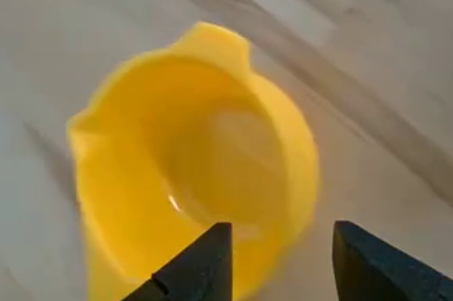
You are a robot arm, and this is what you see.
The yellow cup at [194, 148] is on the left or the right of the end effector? left
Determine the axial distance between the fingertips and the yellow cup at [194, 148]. 5.3 cm
